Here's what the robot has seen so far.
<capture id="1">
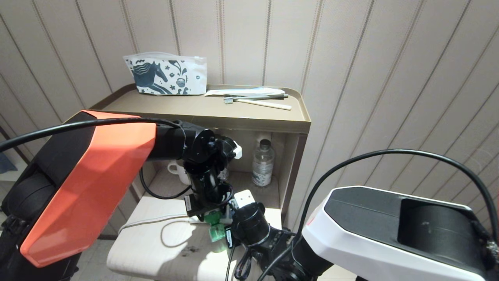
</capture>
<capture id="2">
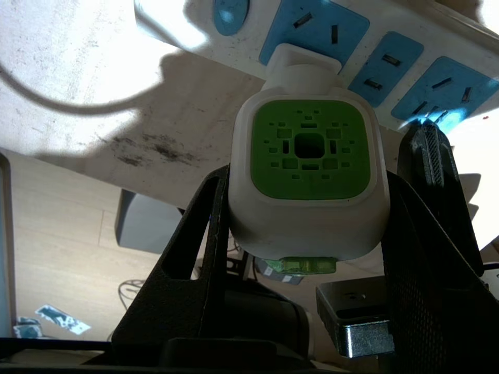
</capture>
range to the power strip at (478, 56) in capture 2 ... 12.7 cm
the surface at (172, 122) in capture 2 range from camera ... 20.2 cm
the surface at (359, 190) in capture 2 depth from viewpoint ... 9.9 cm
